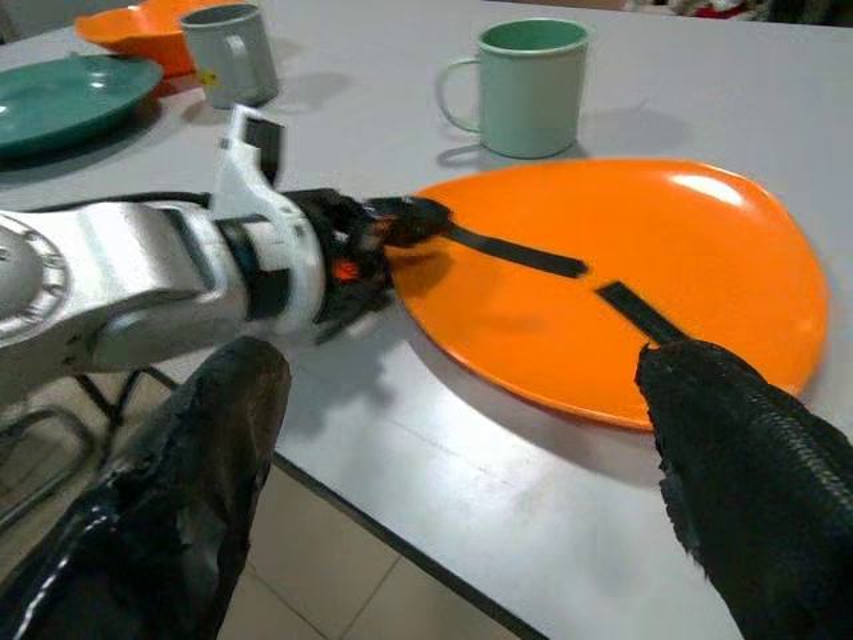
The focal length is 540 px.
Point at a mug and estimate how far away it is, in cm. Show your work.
Pixel: (227, 34)
Edges: (196, 65), (269, 46)
Size in the image = sqrt((269 - 196)^2 + (65 - 46)^2) = 75 px
Real size ≈ 7.0 cm
Distance from the camera = focal length * real size / size in the image = 540 * 7.0 / 75 = 50.4 cm
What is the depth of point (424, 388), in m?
0.26
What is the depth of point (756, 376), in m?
0.08
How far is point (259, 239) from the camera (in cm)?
23.2
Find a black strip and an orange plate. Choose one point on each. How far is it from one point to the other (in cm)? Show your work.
Black strip: pixel (569, 267), depth ≈ 30.8 cm
Orange plate: pixel (695, 236), depth ≈ 31.9 cm
Offset across the image ≈ 8.0 cm
Depth offset = 31.9 - 30.8 = 1.1 cm
Straight-line distance = sqrt(offset across the image^2 + depth offset^2) = sqrt(8.0^2 + 1.1^2) = 8.1 cm
